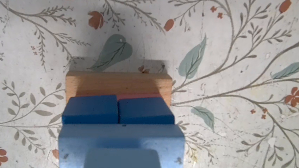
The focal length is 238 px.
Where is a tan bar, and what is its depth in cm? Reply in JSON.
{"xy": [117, 82], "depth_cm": 16.6}
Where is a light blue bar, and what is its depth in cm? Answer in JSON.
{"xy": [174, 160], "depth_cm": 11.6}
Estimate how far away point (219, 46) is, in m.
0.18
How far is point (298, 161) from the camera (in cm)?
20.8
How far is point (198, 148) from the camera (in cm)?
20.0
